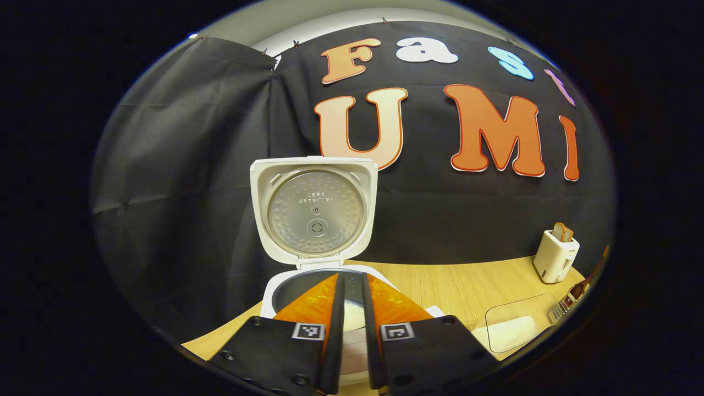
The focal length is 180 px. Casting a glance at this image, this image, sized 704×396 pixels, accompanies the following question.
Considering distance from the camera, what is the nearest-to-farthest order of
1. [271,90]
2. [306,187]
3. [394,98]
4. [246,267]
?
1. [306,187]
2. [394,98]
3. [246,267]
4. [271,90]

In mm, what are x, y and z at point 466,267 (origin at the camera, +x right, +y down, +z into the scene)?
(424, 272, 505)

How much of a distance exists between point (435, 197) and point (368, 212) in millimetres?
244

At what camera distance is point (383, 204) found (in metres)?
0.530

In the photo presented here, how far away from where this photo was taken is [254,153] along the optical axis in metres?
0.639

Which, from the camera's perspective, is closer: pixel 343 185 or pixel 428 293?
pixel 343 185

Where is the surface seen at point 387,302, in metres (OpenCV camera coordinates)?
(0.023, 0.073, 0.095)

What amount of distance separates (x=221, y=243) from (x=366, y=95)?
768 mm

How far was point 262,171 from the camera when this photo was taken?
26.3 cm

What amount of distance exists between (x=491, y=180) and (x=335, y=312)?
0.522 m

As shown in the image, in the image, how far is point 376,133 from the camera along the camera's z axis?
1.587 feet

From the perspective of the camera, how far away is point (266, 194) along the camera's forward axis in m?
0.285

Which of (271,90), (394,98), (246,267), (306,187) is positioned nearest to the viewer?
(306,187)

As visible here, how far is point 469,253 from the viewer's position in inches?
19.22

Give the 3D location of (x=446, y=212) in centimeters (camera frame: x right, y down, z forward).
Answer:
(28.5, 3.5, 46.9)

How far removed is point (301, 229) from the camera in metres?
0.326

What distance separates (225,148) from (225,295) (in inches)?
25.68

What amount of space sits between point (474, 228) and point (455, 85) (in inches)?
19.66

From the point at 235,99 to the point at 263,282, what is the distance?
35.83 inches

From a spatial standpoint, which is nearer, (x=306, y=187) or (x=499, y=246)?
(x=306, y=187)

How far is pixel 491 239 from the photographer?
44.1 cm

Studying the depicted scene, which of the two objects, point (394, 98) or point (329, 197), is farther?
point (394, 98)

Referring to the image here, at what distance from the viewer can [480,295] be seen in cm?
34.4
